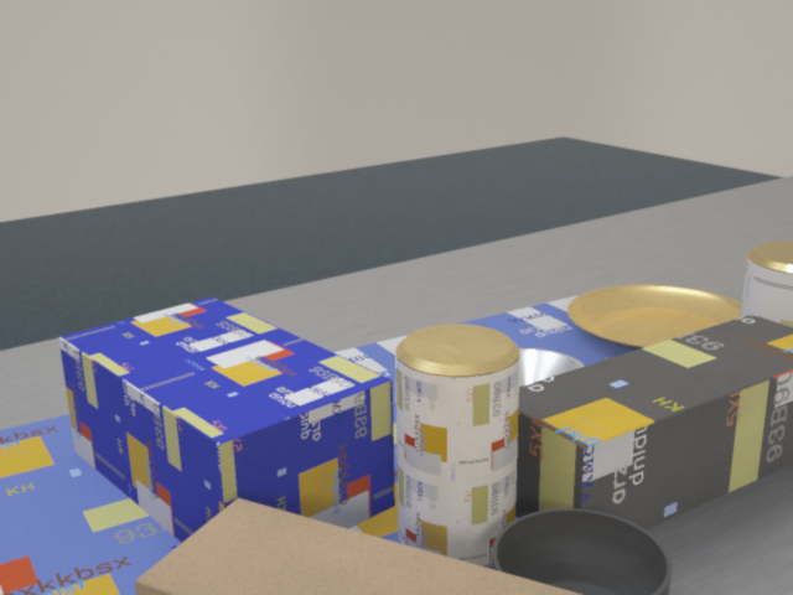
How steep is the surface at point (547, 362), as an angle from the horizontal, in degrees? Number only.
40
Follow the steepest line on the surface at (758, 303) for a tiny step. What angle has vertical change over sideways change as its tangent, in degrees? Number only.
90
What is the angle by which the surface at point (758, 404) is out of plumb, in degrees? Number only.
0
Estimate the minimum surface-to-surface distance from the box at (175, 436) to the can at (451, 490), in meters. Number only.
0.018
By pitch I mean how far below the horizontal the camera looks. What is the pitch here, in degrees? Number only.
19
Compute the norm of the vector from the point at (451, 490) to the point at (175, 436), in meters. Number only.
0.153
